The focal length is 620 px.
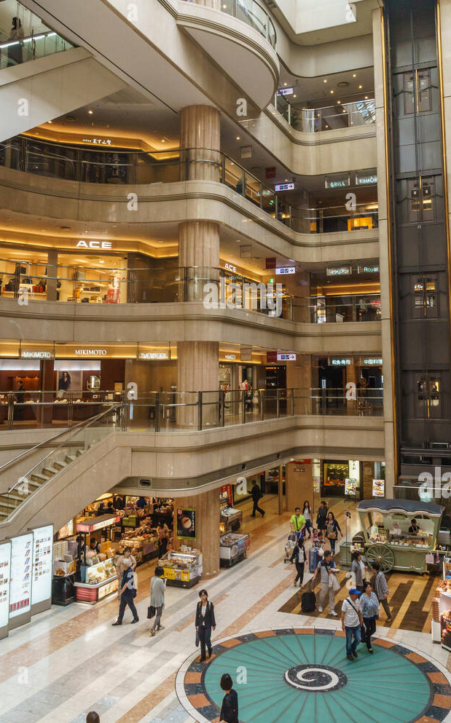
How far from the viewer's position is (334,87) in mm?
28136

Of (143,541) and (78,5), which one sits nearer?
(78,5)

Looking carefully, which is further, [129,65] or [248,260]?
[248,260]

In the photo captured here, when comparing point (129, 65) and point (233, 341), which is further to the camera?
point (233, 341)

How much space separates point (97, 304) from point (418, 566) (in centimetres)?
1214

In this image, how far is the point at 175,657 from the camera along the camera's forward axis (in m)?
12.3

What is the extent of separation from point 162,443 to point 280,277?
45.4ft

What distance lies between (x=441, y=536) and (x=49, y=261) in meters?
15.5

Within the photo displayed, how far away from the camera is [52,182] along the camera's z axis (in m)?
18.7

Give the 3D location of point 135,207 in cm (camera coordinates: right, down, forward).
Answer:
(-278, -479, 1917)

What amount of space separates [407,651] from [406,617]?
210 cm

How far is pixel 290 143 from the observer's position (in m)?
25.9

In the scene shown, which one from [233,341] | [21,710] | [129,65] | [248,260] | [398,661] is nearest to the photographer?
[21,710]

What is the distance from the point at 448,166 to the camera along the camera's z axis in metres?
22.3

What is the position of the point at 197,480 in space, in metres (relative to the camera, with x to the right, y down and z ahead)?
(-0.76, 3.30, 17.49)

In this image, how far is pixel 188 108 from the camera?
62.7ft

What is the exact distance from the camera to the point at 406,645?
1287 cm

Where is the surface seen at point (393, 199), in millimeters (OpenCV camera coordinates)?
(6513, -6266, 23594)

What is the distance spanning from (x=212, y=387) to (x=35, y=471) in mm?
5947

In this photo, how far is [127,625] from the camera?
14.0 metres

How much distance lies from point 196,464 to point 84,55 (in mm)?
11161

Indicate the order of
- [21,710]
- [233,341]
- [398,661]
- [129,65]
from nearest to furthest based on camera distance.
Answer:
[21,710]
[398,661]
[129,65]
[233,341]

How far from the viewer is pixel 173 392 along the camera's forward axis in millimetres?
18648
